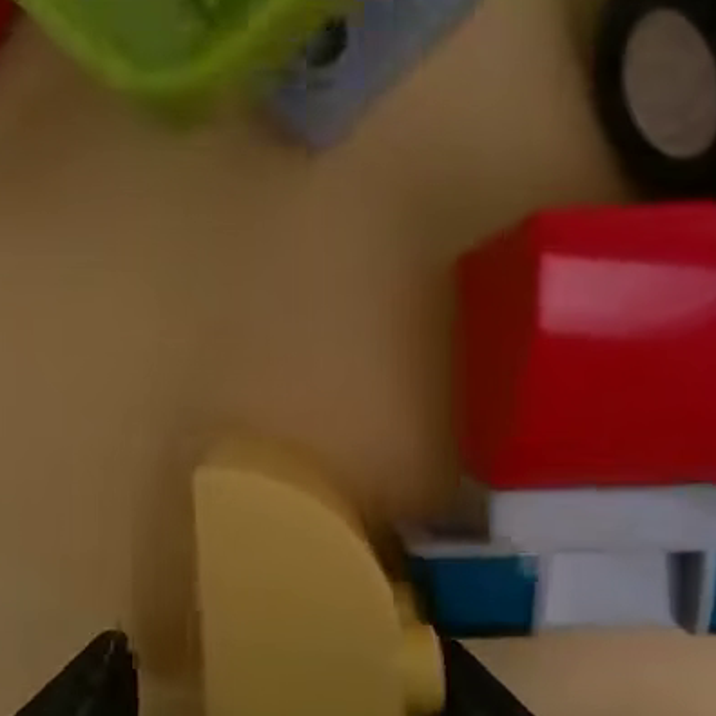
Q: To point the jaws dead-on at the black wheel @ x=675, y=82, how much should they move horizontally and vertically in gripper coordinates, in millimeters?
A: right: 46 mm / up: 72 mm
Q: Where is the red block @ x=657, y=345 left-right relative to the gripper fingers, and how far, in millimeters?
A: right: 37 mm
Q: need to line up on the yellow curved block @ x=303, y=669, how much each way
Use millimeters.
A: right: 4 mm / up: 15 mm
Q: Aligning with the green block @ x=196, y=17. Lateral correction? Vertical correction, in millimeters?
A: left: 8 mm / up: 78 mm
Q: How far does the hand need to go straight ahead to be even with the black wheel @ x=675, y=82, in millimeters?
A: 18 mm
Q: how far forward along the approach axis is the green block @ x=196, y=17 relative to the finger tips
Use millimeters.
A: 19 mm
